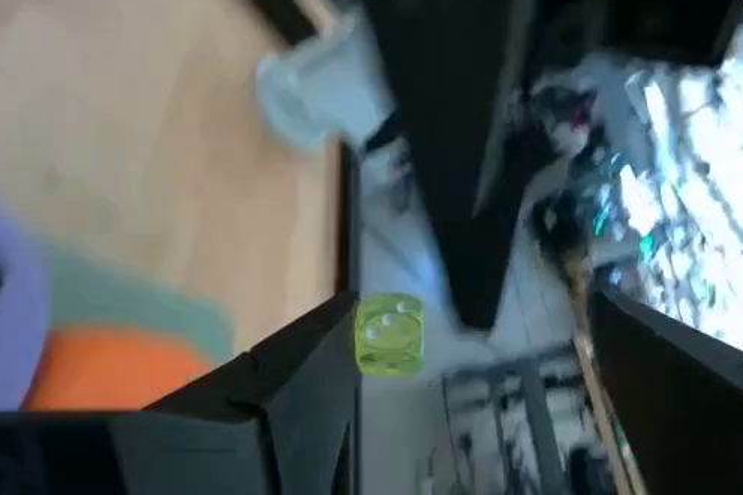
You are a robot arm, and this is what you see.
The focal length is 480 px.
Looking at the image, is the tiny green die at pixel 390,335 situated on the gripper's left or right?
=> Left
